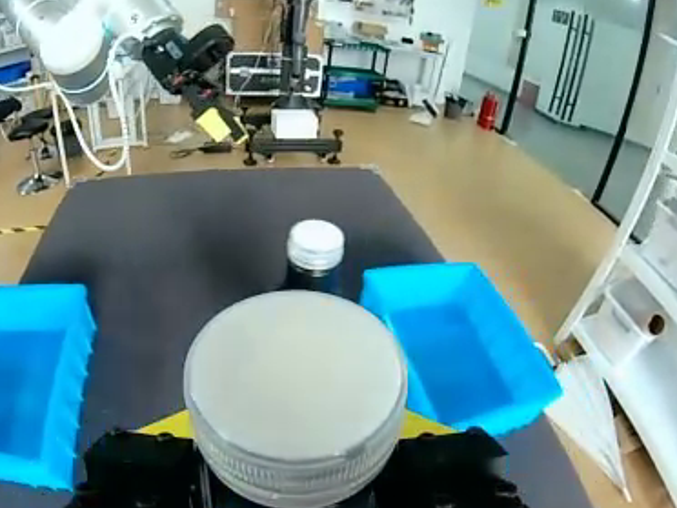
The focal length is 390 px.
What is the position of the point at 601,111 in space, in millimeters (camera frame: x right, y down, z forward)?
(2500, -1350, 2836)

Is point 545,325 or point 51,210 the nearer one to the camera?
point 545,325

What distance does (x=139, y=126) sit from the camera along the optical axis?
2.72m

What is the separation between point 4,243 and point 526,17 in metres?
5.14

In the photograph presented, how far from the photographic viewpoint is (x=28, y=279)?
43.8 centimetres

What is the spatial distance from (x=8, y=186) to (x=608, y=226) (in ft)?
15.33

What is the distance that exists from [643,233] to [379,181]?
2804 mm

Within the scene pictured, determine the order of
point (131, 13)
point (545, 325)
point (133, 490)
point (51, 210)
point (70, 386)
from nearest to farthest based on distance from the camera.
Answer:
point (133, 490)
point (70, 386)
point (131, 13)
point (545, 325)
point (51, 210)

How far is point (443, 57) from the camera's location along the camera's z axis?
169.94 inches

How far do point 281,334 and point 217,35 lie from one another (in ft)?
1.58

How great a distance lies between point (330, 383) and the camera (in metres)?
0.07

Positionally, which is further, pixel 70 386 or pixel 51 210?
pixel 51 210

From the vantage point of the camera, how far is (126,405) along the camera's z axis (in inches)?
13.16

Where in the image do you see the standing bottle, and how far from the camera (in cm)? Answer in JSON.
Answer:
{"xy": [313, 250], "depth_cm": 27.4}

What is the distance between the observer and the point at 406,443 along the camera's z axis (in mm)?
83

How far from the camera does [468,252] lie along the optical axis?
2.08 m

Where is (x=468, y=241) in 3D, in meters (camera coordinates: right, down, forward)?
(0.762, -0.078, 2.170)

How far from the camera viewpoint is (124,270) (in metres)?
0.49
